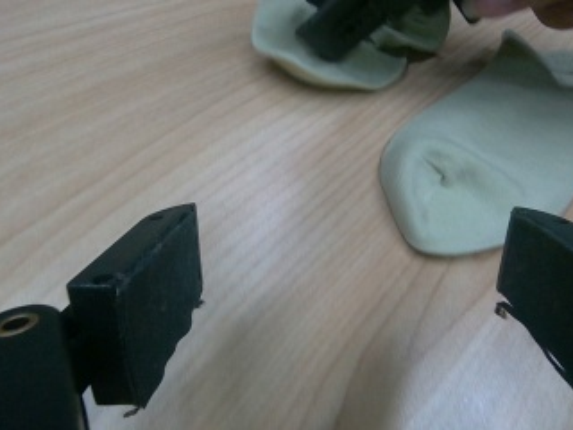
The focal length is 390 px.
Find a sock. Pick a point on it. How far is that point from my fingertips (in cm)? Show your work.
Where the fingertips would meet: pixel (348, 241), depth ≈ 11.4 cm
Sock: pixel (500, 149), depth ≈ 18.1 cm
Ahead = object depth - fingertip depth = 18.1 - 11.4 = 6.7 cm
Right of the fingertips ≈ 7.7 cm
Down from the fingertips ≈ -3.8 cm
Total distance = √(ahead² + right² + down²) = √(6.7² + 7.7² + (-3.8)²) = 10.9 cm
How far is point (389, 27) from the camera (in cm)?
19.9
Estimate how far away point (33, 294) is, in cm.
11.5
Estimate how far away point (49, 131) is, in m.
0.151
